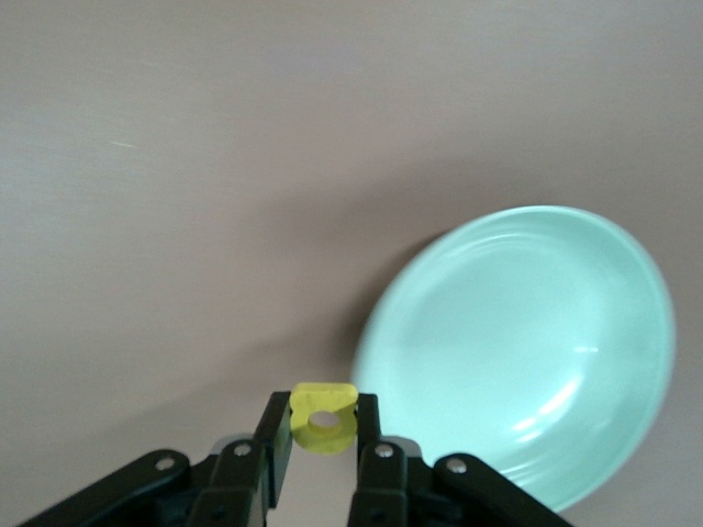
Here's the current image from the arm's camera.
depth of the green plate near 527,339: 26.0 centimeters.
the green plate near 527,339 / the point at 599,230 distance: 7.6 centimeters.
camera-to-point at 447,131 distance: 23.1 centimeters.
